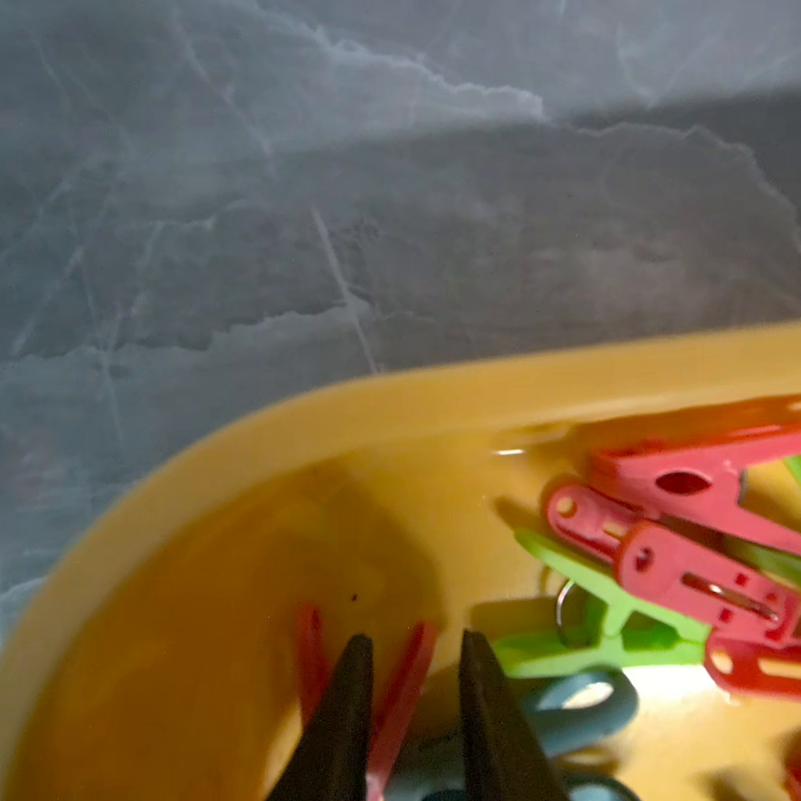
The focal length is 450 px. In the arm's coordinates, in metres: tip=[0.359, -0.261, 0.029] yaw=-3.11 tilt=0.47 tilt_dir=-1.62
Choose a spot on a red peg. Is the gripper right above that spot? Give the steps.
Red peg: at (401, 686)
Going straight down, the gripper lands at: (424, 649)
Gap right in the image ~ -0.004 m
Gap up in the image ~ -0.006 m
Image right, in the arm's axes = (cos(yaw), sin(yaw)) = (cos(-3.11), sin(-3.11)) = (-1.000, -0.032)
Image up, in the arm's axes = (-sin(yaw), cos(yaw)) = (0.032, -1.000)
Move = gap right * image right + gap up * image up = -0.004 * (-1.000, -0.032) + (-0.006) * (0.032, -1.000) = (0.004, 0.006) m
Target = tip + move = (0.359, -0.261) + (0.004, 0.006) = (0.363, -0.255) m
Distance to move = sqrt(0.004**2 + 0.006**2) = 0.007 m
Lined up (within 0.02 m)? 0.007 < 0.02, so yes
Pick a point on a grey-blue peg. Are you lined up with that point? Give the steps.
Grey-blue peg: at (580, 701)
Going straight down, the gripper lands at: (424, 649)
Gap right in the image ~ 0.036 m
Gap up in the image ~ -0.012 m
Image right, in the arm's axes = (cos(yaw), sin(yaw)) = (cos(-3.11), sin(-3.11)) = (-1.000, -0.032)
Image up, in the arm's axes = (-sin(yaw), cos(yaw)) = (0.032, -1.000)
Move = gap right * image right + gap up * image up = 0.036 * (-1.000, -0.032) + (-0.012) * (0.032, -1.000) = (-0.036, 0.011) m
Target = tip + move = (0.359, -0.261) + (-0.036, 0.011) = (0.323, -0.250) m
Distance to move = sqrt((-0.036)**2 + 0.011**2) = 0.038 m
Lined up (within 0.02 m)? 0.038 >= 0.02, so no
